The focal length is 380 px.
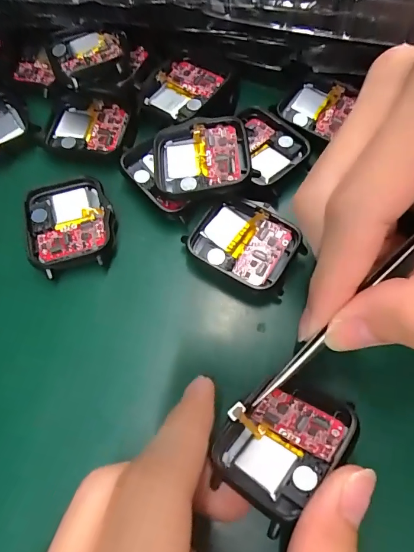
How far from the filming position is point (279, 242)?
6.44 inches

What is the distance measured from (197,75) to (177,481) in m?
0.184

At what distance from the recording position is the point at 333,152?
0.427 ft

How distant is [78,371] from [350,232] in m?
0.140

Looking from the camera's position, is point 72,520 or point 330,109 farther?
point 330,109

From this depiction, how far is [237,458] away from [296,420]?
0.94 inches

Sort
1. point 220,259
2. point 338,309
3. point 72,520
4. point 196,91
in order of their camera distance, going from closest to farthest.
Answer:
point 72,520
point 338,309
point 220,259
point 196,91

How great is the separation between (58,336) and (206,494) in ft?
0.346

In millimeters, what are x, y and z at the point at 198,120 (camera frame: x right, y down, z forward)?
(-4, -72, 175)

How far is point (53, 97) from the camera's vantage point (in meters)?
0.206

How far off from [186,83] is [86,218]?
8.8cm

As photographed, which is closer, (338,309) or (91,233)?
(338,309)

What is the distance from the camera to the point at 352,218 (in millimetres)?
114

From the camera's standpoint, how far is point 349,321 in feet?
0.404

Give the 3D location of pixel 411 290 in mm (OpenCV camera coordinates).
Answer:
(59, 4, 110)

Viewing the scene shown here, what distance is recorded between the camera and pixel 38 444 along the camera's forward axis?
0.167m

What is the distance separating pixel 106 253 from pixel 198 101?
87 millimetres

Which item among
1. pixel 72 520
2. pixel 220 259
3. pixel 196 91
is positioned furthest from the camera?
pixel 196 91

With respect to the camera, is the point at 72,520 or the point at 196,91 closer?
the point at 72,520

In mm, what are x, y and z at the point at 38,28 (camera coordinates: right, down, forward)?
(-97, -142, 217)

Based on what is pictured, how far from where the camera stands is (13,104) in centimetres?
20.7

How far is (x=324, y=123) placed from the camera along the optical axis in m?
0.191

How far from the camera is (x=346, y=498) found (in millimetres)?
103
